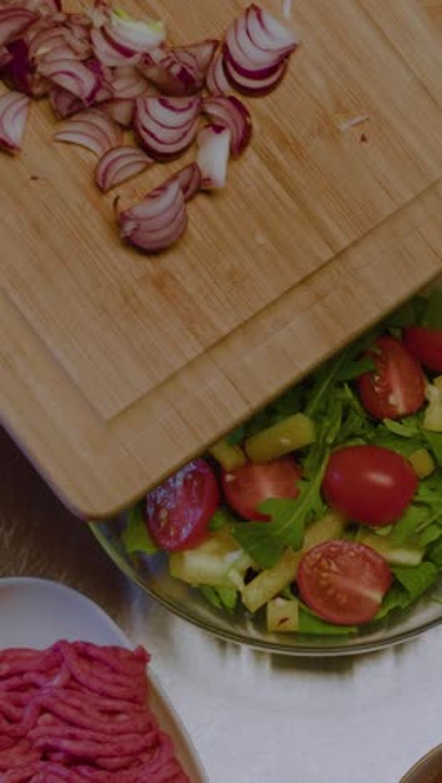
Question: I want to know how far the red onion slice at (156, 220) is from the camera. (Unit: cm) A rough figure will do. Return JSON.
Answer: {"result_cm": 70}

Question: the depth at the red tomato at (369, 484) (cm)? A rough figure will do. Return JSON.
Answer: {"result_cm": 78}

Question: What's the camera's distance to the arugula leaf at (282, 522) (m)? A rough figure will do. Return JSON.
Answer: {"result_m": 0.78}

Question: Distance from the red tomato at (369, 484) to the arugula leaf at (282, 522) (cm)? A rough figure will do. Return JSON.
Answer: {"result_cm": 4}

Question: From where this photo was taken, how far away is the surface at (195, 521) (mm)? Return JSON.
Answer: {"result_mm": 791}

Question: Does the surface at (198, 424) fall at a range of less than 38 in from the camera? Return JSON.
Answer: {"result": true}

